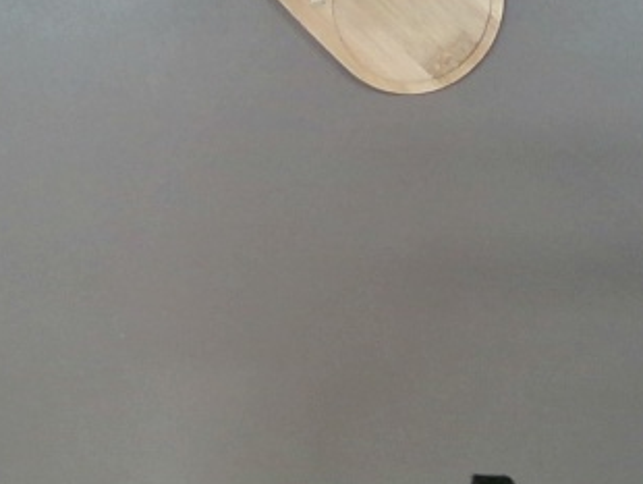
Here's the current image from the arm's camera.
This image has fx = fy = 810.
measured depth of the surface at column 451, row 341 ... 67.8 centimetres
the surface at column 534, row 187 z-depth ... 64.9 centimetres
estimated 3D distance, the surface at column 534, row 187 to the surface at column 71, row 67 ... 37.9 centimetres
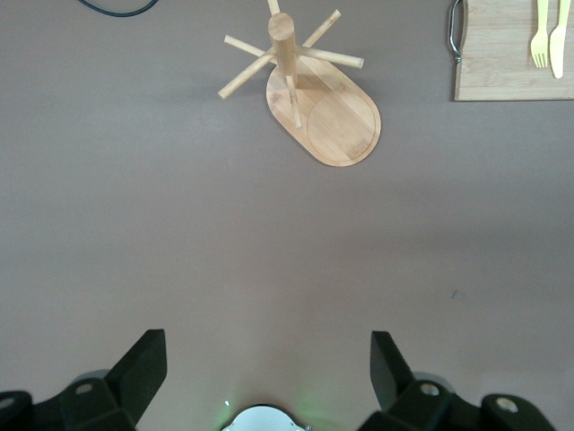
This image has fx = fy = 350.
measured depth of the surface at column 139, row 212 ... 65.7 centimetres
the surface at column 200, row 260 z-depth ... 67.3 centimetres
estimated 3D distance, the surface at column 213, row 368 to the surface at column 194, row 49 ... 61.5 centimetres
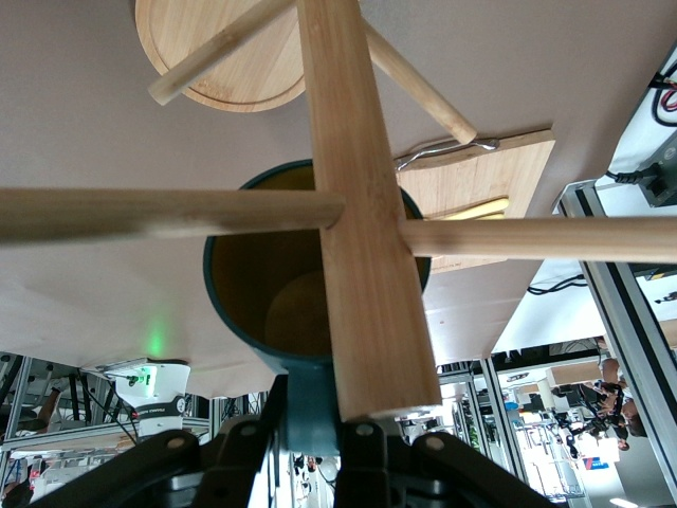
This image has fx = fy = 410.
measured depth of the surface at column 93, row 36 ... 29.9 centimetres
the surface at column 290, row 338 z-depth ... 18.4 centimetres
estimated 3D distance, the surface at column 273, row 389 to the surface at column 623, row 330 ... 48.3 centimetres
